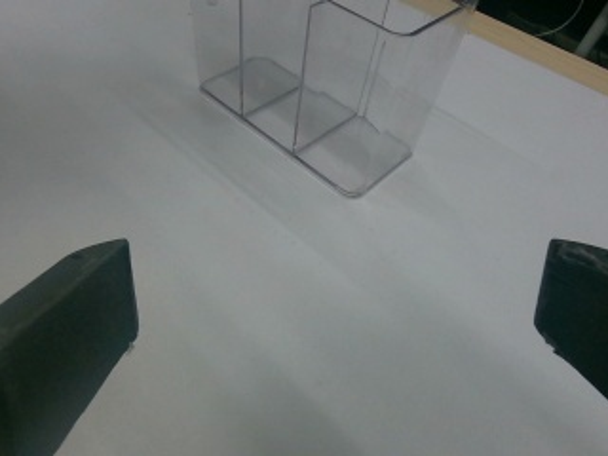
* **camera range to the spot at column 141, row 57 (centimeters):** 26.7
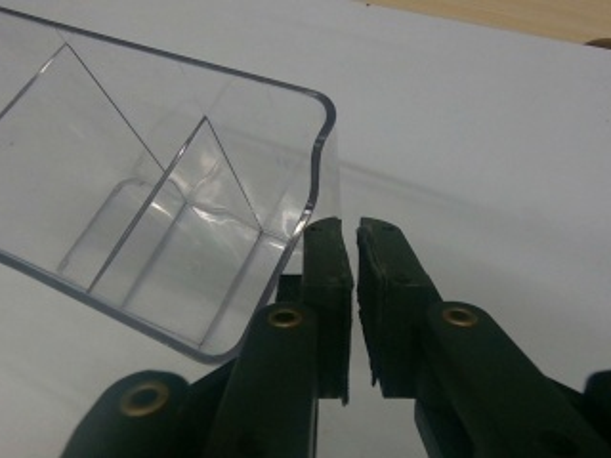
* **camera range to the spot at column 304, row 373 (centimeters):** 5.8
